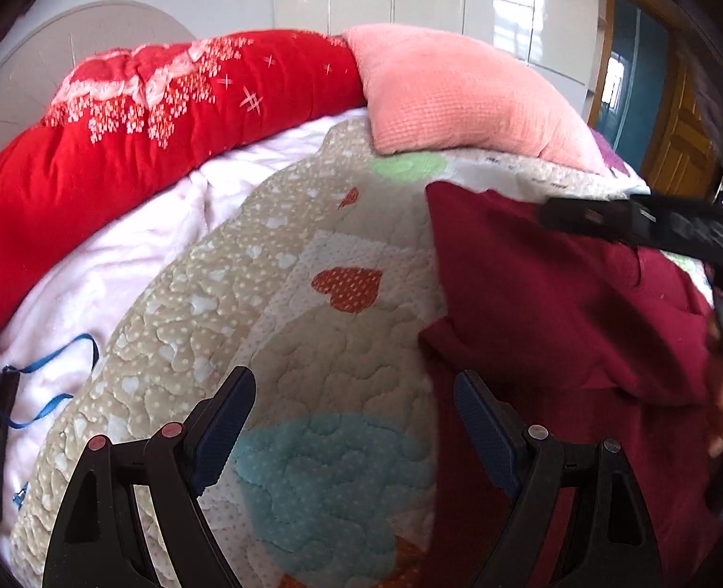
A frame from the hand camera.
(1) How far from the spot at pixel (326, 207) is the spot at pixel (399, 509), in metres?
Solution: 0.229 meters
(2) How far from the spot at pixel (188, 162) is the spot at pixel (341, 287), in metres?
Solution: 0.269 meters
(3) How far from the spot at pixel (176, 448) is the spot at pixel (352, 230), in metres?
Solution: 0.194 meters
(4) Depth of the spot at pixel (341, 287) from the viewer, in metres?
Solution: 0.184 meters
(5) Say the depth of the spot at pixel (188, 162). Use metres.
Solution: 0.282 meters
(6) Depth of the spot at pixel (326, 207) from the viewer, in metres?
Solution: 0.247 meters
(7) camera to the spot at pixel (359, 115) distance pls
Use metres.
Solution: 0.454 meters
